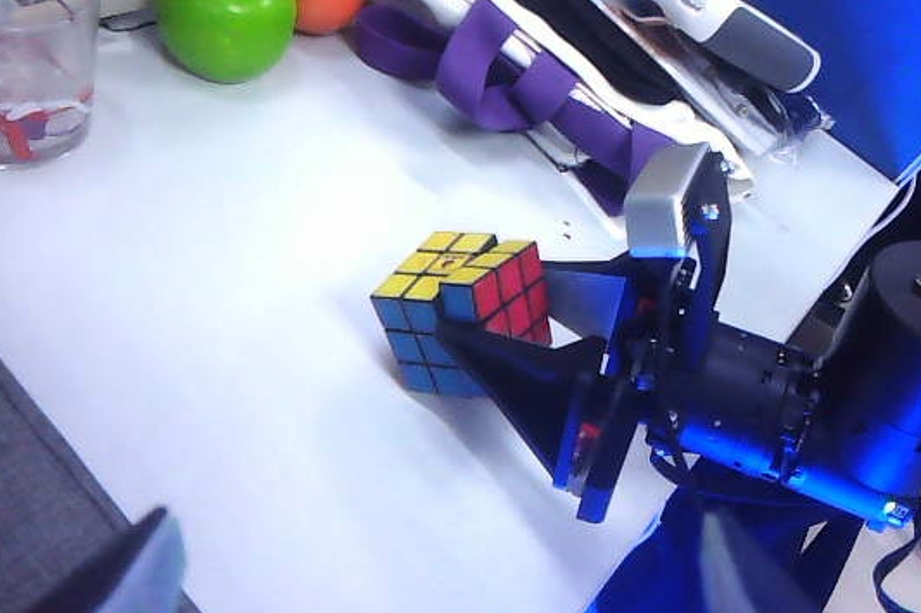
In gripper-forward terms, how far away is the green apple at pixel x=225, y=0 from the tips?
15.0 in

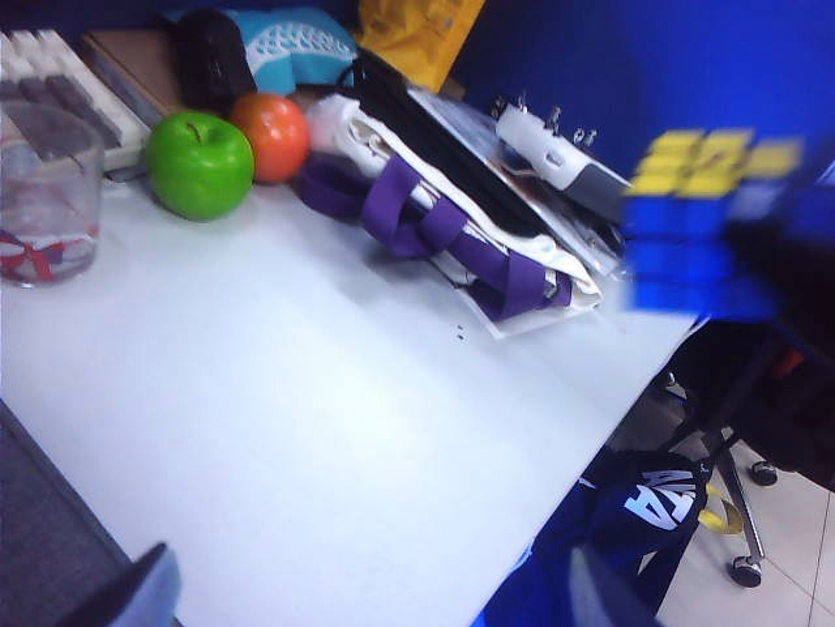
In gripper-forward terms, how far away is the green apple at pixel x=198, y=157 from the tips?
14.9 in

